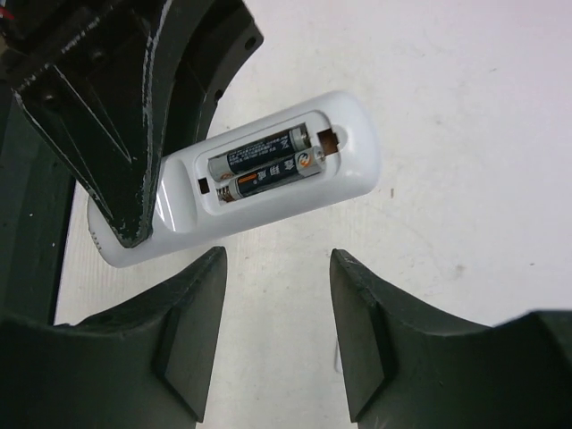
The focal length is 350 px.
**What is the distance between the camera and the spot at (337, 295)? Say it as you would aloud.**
Thirteen centimetres

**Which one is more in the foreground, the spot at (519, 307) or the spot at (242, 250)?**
The spot at (242, 250)

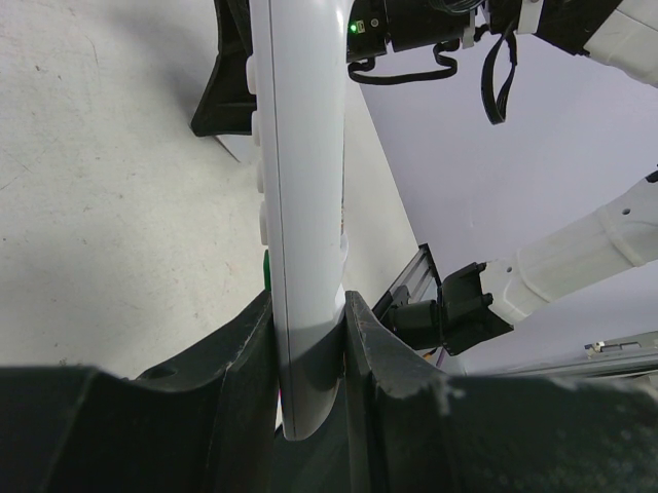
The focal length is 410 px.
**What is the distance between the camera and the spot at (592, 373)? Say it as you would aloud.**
Seventy centimetres

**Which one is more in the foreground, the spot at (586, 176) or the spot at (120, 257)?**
The spot at (120, 257)

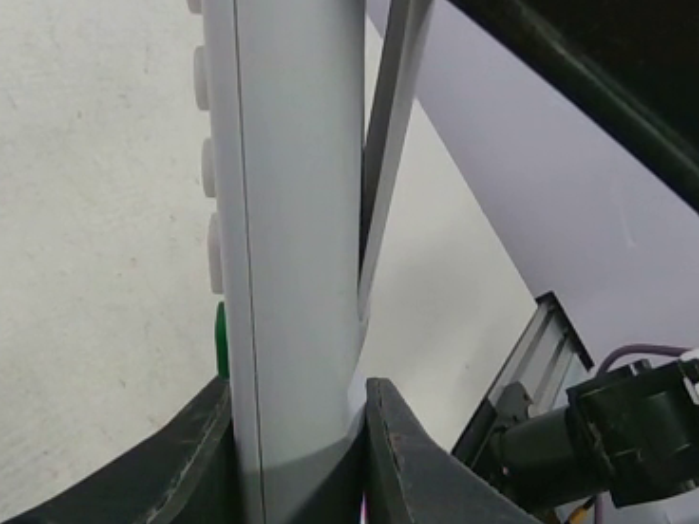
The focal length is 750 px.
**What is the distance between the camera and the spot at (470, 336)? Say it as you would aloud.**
Sixty centimetres

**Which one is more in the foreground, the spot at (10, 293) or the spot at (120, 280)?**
The spot at (10, 293)

